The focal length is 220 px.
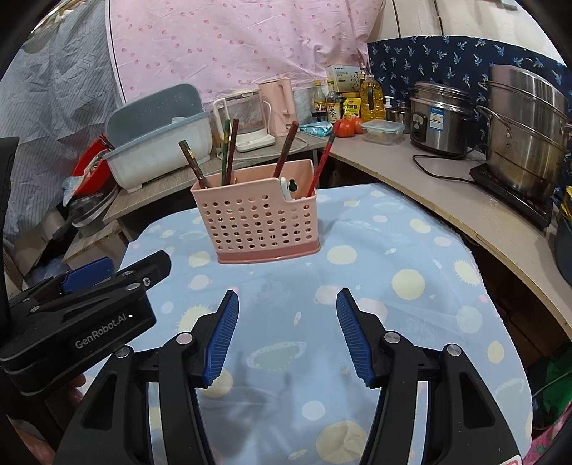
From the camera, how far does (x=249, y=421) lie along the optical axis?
178 mm

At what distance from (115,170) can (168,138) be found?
0.735 feet

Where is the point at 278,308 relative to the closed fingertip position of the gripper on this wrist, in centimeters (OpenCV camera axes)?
(-1.4, 5.7, 16.9)

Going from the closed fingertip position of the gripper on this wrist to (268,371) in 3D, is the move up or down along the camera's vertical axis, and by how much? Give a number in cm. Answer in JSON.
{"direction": "down", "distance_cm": 11.6}

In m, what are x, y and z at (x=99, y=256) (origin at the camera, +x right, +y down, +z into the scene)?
(-0.718, 0.061, 0.620)

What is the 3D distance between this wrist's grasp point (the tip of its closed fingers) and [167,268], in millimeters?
87

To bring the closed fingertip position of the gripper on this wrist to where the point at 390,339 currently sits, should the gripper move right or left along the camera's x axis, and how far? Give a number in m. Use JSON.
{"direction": "right", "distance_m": 0.038}

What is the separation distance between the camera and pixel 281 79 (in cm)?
67.1

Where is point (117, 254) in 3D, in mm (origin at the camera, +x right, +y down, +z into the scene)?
(-639, 53, 654)

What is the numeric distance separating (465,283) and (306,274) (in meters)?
0.27

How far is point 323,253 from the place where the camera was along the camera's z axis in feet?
1.22

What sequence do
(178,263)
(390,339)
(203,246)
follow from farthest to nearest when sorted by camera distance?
(203,246) > (178,263) > (390,339)

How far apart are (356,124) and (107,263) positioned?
95.2 centimetres

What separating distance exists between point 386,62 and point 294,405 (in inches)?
55.35

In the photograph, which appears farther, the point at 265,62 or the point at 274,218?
the point at 265,62

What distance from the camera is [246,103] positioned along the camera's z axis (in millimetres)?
842

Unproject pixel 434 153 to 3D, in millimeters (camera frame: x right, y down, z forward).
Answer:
(521, -310, 620)

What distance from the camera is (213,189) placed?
11.68 inches

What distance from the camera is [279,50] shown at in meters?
0.75

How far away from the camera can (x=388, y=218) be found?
0.42 meters

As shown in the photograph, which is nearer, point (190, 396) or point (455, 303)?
point (190, 396)

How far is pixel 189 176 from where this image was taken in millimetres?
629

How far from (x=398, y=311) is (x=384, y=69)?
1265 millimetres

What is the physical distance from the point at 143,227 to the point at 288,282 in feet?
2.01

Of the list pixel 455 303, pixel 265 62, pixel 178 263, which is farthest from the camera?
pixel 265 62

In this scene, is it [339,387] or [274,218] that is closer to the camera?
[339,387]

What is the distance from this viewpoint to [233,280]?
35.1 cm
